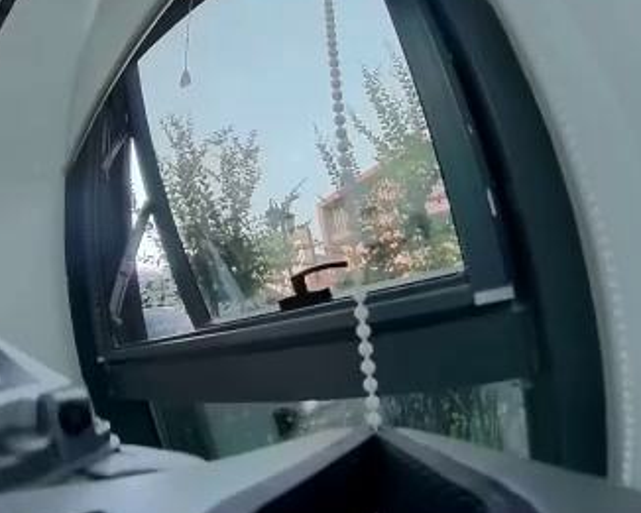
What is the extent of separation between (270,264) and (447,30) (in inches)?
19.50

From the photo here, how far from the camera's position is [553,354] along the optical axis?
6.00 inches

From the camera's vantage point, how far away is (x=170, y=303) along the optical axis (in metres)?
0.722

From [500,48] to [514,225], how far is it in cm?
14.1

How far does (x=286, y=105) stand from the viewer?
0.539 meters

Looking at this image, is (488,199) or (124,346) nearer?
(488,199)

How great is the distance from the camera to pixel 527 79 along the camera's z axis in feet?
0.550

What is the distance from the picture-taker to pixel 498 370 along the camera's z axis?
8.44 inches

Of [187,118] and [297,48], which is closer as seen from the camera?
[297,48]

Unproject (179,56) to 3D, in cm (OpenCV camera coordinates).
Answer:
(-34.7, -47.3, 63.1)

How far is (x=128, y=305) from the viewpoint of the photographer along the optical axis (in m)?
0.609

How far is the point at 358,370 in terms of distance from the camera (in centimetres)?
27.7

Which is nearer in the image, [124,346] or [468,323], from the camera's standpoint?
[468,323]

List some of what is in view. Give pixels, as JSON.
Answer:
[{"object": "bead chain", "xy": [341, 122]}]

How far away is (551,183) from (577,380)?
0.448 ft

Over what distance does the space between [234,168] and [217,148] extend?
6.6 centimetres

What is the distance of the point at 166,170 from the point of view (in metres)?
0.696

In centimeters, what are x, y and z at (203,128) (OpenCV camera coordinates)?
(-26.1, -27.8, 63.0)
